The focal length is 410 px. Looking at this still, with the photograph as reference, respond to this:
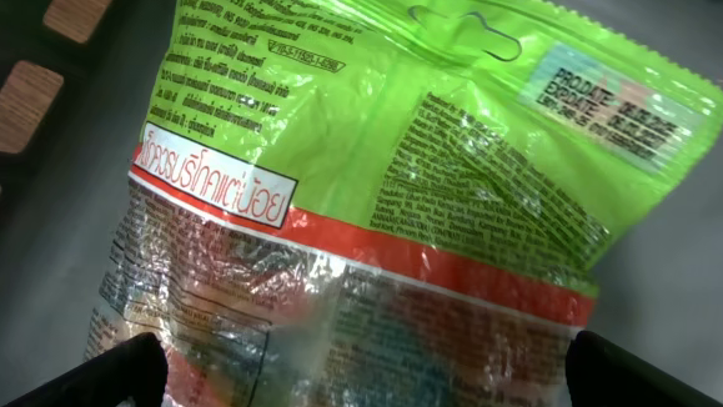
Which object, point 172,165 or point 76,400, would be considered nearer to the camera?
point 76,400

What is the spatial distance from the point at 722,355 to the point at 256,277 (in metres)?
0.131

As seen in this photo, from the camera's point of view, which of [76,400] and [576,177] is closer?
[76,400]

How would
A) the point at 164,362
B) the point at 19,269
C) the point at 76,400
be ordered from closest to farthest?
1. the point at 76,400
2. the point at 164,362
3. the point at 19,269

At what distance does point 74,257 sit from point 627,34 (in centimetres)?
18.2

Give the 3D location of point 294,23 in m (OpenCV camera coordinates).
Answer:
(-0.017, -0.044, 0.101)

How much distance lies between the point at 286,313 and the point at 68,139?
9.2 cm

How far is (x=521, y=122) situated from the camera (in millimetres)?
98

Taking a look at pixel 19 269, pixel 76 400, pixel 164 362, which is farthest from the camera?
pixel 19 269

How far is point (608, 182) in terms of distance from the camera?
9.9 cm

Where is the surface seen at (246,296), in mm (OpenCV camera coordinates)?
(-28, 23, 98)

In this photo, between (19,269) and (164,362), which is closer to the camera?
(164,362)

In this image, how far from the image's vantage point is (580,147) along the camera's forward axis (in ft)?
0.321

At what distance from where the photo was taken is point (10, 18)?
3.99 inches

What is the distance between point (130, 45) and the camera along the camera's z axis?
12.5cm

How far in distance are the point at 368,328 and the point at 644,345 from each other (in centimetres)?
8.2

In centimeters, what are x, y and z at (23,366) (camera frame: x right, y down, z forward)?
(-11.4, 5.5, 13.6)

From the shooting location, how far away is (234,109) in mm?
96

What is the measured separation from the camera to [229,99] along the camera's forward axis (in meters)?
0.096

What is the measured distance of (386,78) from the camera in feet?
0.317

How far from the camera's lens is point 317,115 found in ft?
0.312

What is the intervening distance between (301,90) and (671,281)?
11.5 centimetres
